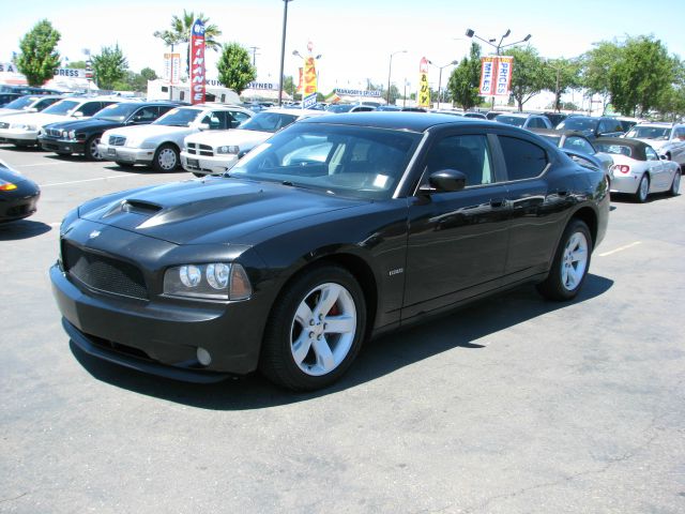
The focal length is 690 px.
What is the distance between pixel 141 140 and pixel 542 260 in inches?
477

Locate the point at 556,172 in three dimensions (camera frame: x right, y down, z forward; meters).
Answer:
(1.89, -0.74, 6.08)

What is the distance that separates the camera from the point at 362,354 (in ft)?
15.8

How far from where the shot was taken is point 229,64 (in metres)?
57.2

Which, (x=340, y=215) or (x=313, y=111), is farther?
(x=313, y=111)

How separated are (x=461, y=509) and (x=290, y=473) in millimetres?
796

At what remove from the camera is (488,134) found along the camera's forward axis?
5434 mm

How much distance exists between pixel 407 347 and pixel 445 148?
4.83 ft

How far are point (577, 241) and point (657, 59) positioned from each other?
171ft

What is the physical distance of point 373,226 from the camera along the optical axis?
4.21 m

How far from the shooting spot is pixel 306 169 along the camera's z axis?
16.4 ft

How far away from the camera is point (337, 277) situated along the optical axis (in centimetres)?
401

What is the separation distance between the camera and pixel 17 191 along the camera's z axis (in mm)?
8289

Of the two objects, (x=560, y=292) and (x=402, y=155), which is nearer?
(x=402, y=155)

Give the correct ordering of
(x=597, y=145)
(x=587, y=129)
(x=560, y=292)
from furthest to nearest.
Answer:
(x=587, y=129) → (x=597, y=145) → (x=560, y=292)

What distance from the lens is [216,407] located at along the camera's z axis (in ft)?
12.6

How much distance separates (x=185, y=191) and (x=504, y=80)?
37.8 meters

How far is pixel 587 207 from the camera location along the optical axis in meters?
6.47

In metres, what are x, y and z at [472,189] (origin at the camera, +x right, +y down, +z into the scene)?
(0.96, -0.50, 5.07)

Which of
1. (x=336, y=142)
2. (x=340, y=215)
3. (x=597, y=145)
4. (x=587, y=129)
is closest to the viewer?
(x=340, y=215)

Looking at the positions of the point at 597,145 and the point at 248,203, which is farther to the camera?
the point at 597,145

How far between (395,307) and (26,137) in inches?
707

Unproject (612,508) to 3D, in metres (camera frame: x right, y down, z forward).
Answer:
(1.21, 1.12, 3.07)
